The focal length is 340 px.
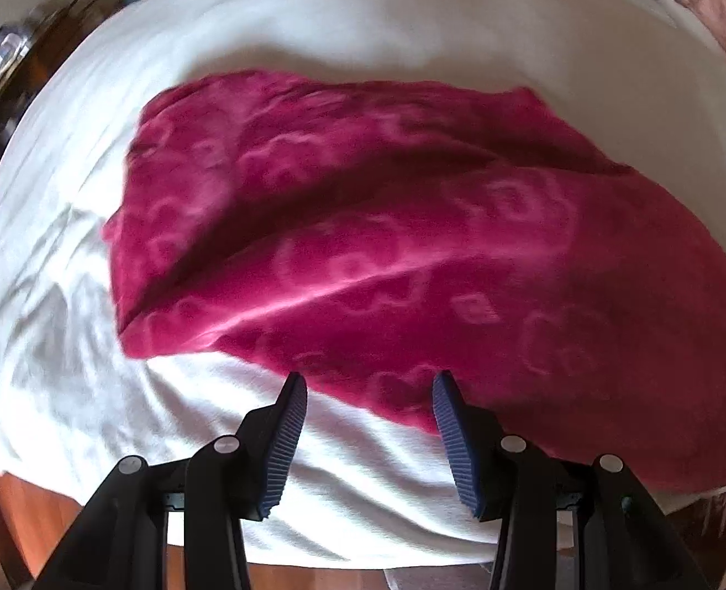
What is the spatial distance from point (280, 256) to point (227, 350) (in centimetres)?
8.8

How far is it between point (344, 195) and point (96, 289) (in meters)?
0.29

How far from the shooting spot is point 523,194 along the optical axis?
0.20 m

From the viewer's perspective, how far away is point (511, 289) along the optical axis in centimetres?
22.3

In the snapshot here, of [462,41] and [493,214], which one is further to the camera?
[462,41]

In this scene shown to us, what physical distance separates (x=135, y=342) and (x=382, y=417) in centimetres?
18.9

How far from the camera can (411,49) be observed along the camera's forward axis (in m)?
0.29

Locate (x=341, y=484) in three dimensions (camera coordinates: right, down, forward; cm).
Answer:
(-1.7, 14.2, 22.6)

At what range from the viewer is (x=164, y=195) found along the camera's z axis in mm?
215

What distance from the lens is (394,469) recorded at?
22.3 centimetres

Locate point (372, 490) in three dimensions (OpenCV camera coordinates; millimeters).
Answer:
(6, 145, 223)

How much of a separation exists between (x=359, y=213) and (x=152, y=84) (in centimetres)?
34.5

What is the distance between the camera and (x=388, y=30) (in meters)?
0.29

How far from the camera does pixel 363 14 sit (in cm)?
30.1

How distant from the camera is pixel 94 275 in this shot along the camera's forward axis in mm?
291

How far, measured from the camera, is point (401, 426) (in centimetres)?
22.9

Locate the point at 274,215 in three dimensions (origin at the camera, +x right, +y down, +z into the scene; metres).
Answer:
(-0.063, -0.057, 0.233)

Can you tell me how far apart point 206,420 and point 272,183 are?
19.7 cm

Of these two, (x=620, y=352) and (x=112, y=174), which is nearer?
(x=620, y=352)

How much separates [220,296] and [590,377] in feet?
0.87
